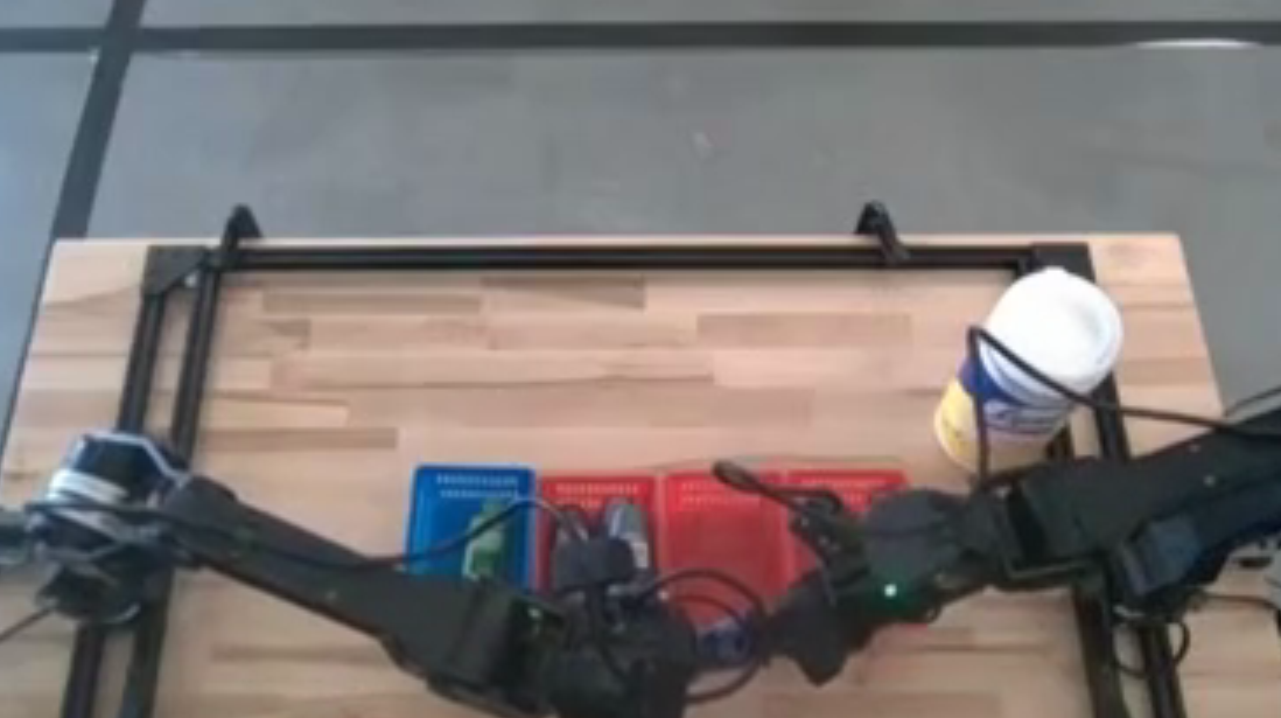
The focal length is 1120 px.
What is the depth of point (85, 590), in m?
0.889
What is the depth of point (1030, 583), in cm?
72.5
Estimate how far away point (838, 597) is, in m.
0.801
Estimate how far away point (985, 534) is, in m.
0.715
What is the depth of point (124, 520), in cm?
69.9
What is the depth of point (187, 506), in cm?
65.1
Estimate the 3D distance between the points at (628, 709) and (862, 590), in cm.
21.6
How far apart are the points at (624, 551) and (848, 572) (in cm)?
16.2
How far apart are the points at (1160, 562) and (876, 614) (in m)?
0.266
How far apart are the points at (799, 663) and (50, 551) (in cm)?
48.0
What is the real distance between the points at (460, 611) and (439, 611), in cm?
1.3
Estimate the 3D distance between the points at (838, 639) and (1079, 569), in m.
0.163
